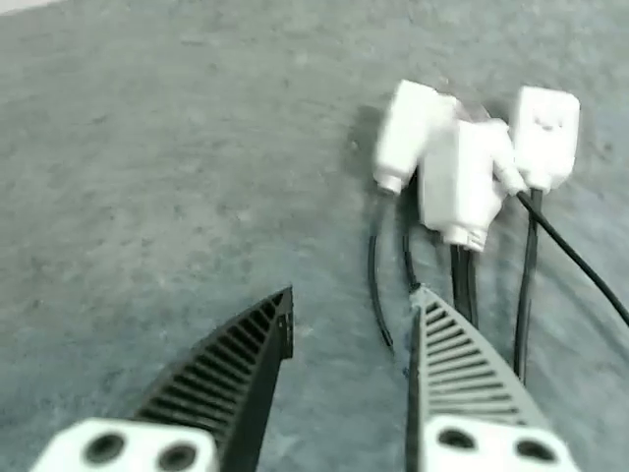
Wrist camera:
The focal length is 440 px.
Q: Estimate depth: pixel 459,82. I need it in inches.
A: Looks like 10.5 inches.
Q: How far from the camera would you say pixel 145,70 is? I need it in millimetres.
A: Roughly 293 millimetres from the viewpoint.
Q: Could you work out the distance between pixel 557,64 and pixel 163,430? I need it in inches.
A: About 11.3 inches.
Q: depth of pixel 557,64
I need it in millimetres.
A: Depth: 264 millimetres.
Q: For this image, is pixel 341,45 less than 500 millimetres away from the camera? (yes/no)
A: yes
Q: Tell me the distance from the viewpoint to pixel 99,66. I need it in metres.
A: About 0.298 metres.
